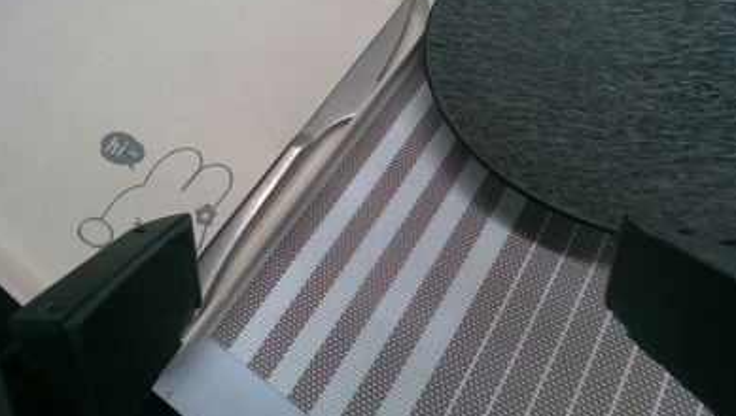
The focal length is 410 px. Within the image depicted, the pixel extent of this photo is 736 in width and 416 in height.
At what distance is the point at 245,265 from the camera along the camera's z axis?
193 millimetres

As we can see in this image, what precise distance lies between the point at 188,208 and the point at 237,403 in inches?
3.87

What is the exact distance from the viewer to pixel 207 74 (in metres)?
0.25

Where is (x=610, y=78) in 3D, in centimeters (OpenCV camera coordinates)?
(12.5, -6.7, 21.2)

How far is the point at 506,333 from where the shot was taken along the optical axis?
0.18m

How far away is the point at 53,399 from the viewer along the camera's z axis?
56 millimetres

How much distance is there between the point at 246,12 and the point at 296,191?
0.14 m

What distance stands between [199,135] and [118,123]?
0.05 m

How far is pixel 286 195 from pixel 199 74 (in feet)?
0.35

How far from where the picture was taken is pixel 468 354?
174 millimetres

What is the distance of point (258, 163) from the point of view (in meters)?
0.22

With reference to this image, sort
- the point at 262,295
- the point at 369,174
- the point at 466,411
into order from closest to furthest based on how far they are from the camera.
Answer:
1. the point at 466,411
2. the point at 262,295
3. the point at 369,174

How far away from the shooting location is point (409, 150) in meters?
0.22

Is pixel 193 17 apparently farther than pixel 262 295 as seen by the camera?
Yes

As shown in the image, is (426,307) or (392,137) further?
(392,137)

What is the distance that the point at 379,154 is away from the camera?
0.22m

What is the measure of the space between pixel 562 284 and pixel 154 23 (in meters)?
0.29

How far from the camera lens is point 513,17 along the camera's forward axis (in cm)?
22.9

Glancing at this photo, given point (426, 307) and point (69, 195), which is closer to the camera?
point (426, 307)

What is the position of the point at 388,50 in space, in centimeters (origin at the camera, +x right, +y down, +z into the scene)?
(1.2, -9.5, 24.5)

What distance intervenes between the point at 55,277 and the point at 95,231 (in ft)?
0.09

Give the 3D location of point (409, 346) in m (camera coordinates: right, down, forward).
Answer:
(0.018, 0.060, 0.177)

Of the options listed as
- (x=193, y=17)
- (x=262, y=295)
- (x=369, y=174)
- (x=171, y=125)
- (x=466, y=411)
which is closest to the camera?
(x=466, y=411)
